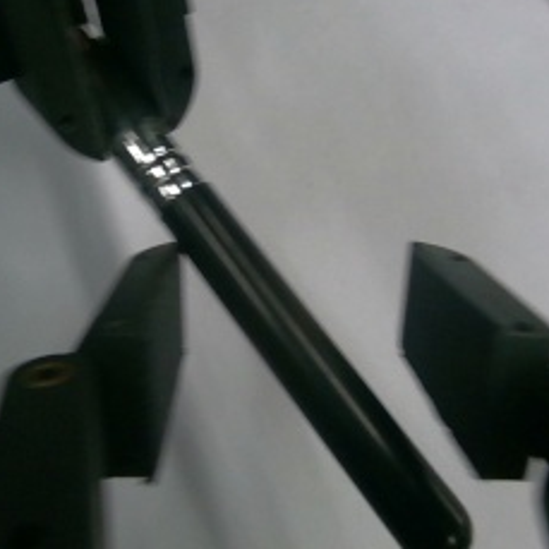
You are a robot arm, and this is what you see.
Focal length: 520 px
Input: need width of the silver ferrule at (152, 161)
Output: A grasp on the silver ferrule at (152, 161) requires a jaw opening of about 0.010 metres.
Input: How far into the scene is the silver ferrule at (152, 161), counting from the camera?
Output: Along the camera's viewing axis, the silver ferrule at (152, 161) is 0.098 metres out.
